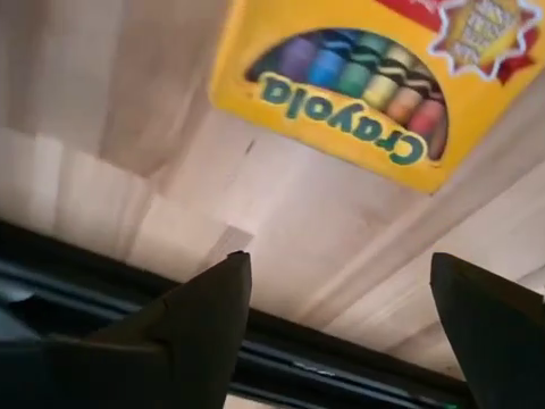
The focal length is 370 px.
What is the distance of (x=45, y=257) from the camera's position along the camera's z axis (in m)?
0.18

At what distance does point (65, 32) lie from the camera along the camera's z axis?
0.12 metres

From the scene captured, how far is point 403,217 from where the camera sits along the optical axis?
0.502ft

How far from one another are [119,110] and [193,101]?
0.03 metres

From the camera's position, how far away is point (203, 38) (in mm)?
114

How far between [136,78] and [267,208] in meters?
0.07

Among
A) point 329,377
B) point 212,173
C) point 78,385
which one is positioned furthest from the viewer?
point 329,377

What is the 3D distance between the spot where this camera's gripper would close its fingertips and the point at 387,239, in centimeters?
6.3

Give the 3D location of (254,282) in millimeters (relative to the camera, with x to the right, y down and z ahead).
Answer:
(-9, 40, 193)

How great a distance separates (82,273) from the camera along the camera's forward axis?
0.18 meters

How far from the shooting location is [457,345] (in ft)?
0.28

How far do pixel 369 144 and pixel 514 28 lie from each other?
0.04 m

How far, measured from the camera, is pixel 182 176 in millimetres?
150

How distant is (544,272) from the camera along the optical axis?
16.5 centimetres

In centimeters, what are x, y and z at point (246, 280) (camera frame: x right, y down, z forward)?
(-0.7, 2.0, 10.1)

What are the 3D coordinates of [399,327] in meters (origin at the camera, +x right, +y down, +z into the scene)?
(0.074, 0.072, 0.208)

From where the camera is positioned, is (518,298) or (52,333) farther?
(52,333)

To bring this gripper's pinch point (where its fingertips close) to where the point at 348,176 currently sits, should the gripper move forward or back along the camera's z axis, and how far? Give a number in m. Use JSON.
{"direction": "forward", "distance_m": 0.035}

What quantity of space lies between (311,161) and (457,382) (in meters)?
0.20

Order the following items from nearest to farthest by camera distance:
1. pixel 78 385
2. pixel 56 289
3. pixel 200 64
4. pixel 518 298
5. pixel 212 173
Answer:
pixel 78 385 < pixel 518 298 < pixel 200 64 < pixel 212 173 < pixel 56 289

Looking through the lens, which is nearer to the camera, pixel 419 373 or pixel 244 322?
pixel 244 322

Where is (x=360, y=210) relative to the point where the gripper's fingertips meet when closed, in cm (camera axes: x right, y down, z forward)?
(1.6, -1.7, 4.6)

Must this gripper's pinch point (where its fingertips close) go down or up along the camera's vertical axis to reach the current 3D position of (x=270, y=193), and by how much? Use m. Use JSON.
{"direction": "up", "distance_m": 0.024}

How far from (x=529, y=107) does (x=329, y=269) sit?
10.8cm

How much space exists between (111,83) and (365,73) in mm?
85

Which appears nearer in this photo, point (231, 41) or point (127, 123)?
point (231, 41)

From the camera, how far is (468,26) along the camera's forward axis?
0.08 metres
